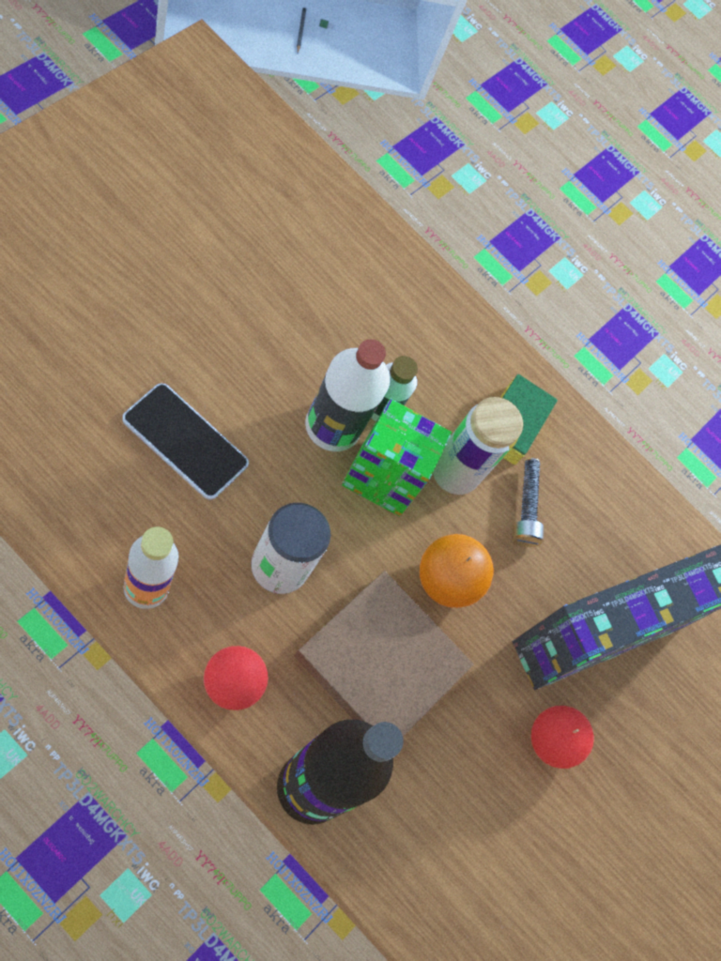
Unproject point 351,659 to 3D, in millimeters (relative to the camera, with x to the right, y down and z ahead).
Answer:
(-10, 194, 1244)

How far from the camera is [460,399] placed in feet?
4.699

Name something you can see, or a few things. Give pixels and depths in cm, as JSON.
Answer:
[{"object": "jar", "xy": [478, 445], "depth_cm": 125.8}]

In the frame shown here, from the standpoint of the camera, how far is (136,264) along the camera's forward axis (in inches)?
54.86

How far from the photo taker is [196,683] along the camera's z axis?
1.222 metres

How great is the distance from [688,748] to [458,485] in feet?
1.327

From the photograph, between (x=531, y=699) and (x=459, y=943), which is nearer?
(x=459, y=943)

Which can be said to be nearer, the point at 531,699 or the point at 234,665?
the point at 234,665

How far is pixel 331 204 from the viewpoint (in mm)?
1496

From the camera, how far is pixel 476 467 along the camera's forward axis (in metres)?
1.300

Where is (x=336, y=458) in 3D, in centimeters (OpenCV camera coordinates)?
(-2.8, -2.6, 136.1)

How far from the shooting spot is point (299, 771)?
42.95 inches

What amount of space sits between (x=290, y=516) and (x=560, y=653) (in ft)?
1.066

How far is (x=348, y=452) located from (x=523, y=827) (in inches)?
18.44

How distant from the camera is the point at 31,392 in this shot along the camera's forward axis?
4.264 ft

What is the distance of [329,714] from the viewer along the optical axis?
1.244 meters

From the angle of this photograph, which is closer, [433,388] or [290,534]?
[290,534]

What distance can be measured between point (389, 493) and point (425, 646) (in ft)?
0.586
